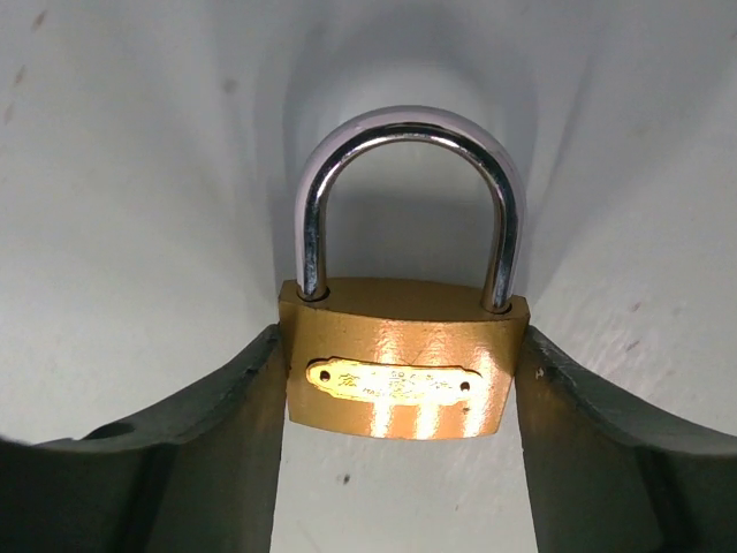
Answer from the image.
> Hey, which is nearer the camera, the point at (628, 293) or the point at (288, 509)?
the point at (628, 293)
> Which has the larger depth value, the point at (413, 500) or the point at (244, 307)?
the point at (413, 500)
> Check whether the distance from the camera to the point at (355, 354) is below 70 millimeters.
nope
> How far does the camera sit from the point at (693, 182)? A rough figure will do.
roughly 118 millimeters
> Estimate the camera's range to the point at (314, 265). A rough figure will do.
roughly 128 millimeters
